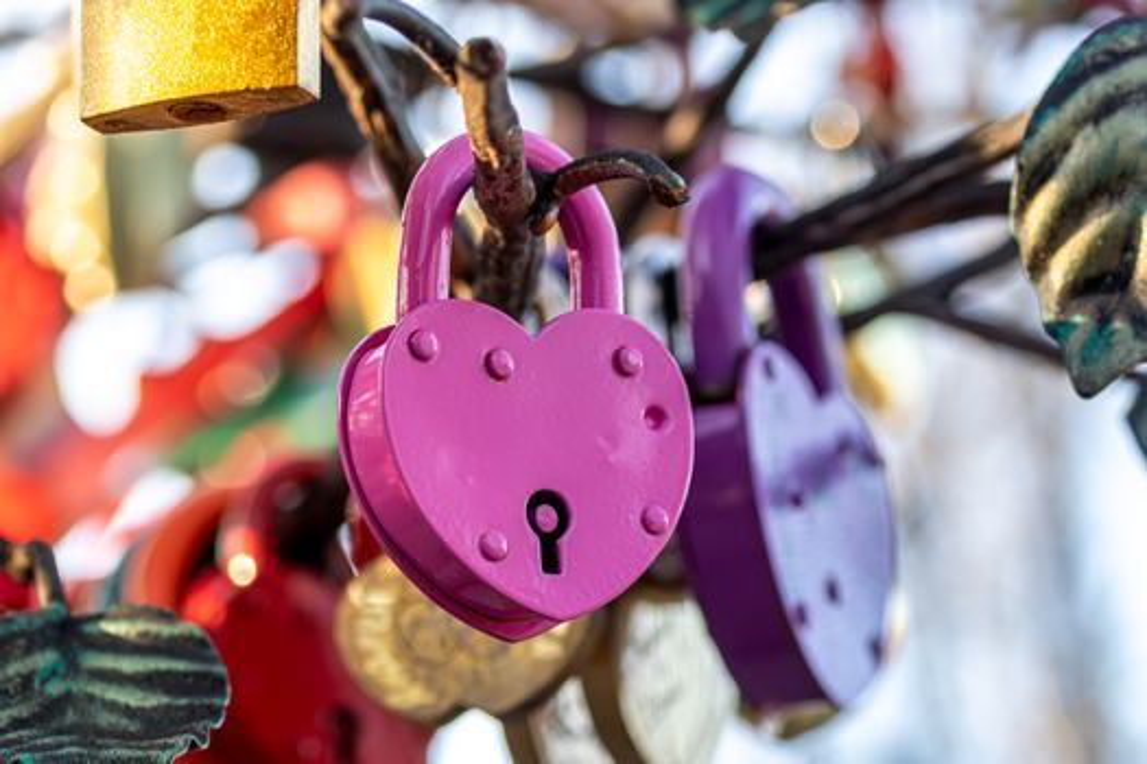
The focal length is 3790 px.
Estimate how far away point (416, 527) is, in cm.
50.3
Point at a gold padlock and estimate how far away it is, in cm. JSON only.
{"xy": [444, 653], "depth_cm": 62.2}
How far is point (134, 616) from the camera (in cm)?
54.0
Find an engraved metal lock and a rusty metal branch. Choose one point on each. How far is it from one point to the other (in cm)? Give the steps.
Engraved metal lock: pixel (781, 470), depth ≈ 62.3 cm
Rusty metal branch: pixel (901, 199), depth ≈ 61.9 cm
Offset across the image ≈ 4.8 cm
Depth offset = 62.3 - 61.9 = 0.4 cm
Distance = √(offset across the image² + depth offset²) = √(4.8² + 0.4²) = 4.8 cm
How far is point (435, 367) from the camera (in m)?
0.505
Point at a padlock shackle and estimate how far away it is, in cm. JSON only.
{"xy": [730, 278], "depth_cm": 64.3}
